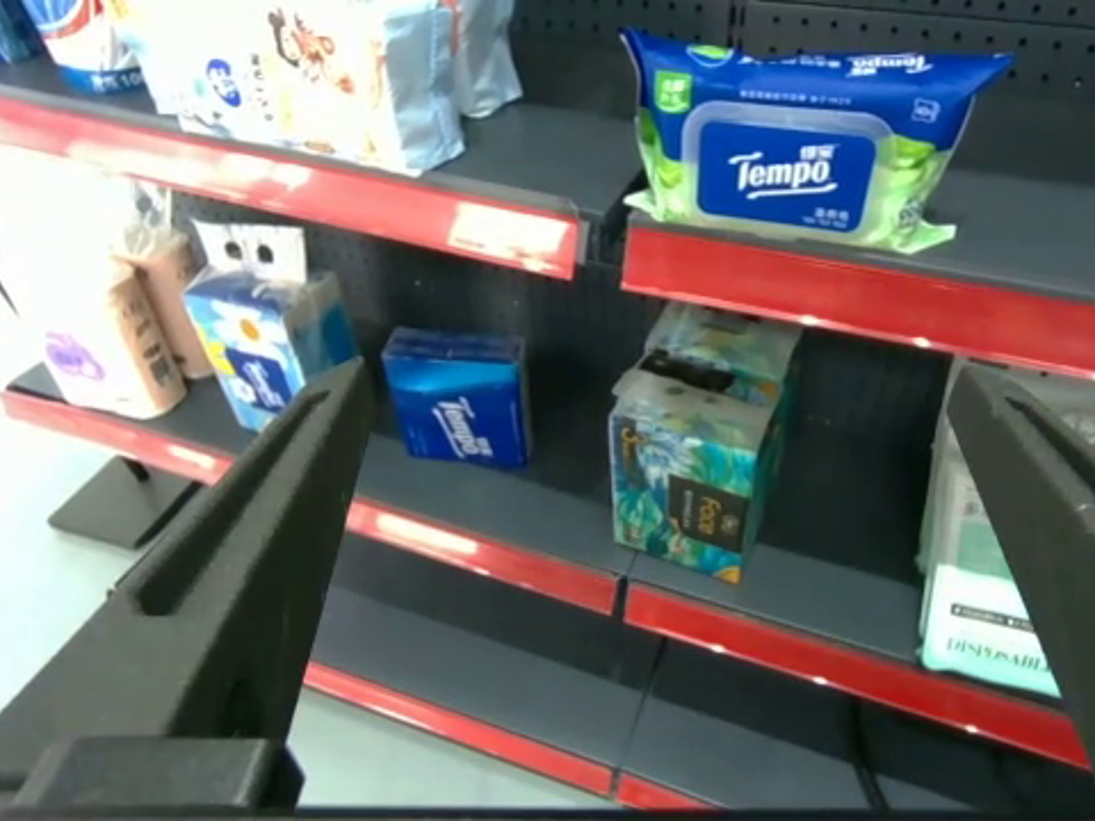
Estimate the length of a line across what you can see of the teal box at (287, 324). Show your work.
Physical size ≈ 16.6 cm
Edge pixels: (211, 358), (340, 301)
Apparent size = sqrt((340 - 211)^2 + (358 - 301)^2) = 141 px
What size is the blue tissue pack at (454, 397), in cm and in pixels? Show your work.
Physical size ≈ 15.0 cm
Edge pixels: (390, 392), (529, 403)
Apparent size = sqrt((529 - 390)^2 + (403 - 392)^2) = 139 px
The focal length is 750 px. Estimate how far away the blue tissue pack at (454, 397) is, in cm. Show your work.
Depth = focal length * physical size / apparent size = 750 * 15.0 / 139 = 80.9 cm
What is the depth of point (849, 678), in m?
0.674
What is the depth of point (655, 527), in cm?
72.3
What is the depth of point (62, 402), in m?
1.047
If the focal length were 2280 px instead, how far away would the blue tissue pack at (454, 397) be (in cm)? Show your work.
Depth = focal length * physical size / apparent size = 2280 * 15.0 / 139 = 246.0 cm
